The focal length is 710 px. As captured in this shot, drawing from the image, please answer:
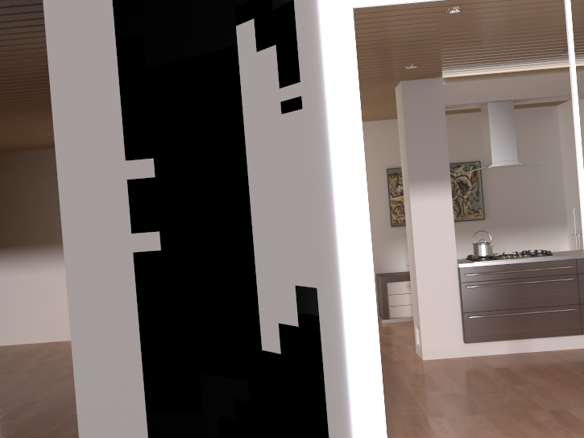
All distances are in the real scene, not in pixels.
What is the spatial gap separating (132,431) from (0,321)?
723cm

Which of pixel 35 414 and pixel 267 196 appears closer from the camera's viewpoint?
pixel 267 196

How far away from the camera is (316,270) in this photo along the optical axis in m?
3.47

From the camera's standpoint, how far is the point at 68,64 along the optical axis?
11.4 ft

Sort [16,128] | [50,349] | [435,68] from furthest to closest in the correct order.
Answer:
[50,349]
[16,128]
[435,68]

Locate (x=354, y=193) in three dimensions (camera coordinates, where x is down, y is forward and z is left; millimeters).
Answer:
(-124, 3493, -302)

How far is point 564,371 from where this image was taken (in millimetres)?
6066

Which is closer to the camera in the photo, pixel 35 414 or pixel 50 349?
pixel 35 414

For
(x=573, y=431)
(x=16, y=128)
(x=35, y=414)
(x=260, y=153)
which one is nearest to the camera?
(x=260, y=153)

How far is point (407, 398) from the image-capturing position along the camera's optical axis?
5590 millimetres

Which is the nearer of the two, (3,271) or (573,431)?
(573,431)

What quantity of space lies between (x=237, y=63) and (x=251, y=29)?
0.59ft

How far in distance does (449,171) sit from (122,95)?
13.6 feet

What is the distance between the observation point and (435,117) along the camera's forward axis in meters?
6.91

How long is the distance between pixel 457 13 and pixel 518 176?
5.64 meters

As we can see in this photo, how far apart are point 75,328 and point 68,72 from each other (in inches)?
49.6

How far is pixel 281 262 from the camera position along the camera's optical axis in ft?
11.4

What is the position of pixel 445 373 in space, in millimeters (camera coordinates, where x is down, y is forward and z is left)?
(1358, 6321, -1353)

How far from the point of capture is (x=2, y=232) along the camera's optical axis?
9.90 m

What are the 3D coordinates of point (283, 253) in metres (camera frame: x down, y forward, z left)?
(0.17, 3.47, 0.04)

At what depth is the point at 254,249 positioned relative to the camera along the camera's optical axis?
11.4 feet

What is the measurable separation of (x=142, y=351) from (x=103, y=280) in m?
0.40

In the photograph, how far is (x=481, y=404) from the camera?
5266 millimetres
